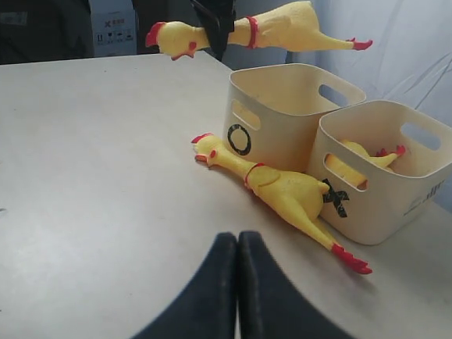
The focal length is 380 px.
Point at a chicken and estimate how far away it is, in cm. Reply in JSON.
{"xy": [293, 194], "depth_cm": 54.5}
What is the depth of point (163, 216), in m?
0.564
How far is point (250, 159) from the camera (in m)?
0.670
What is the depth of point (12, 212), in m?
0.522
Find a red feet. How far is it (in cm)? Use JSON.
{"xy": [357, 265], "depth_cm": 49.4}
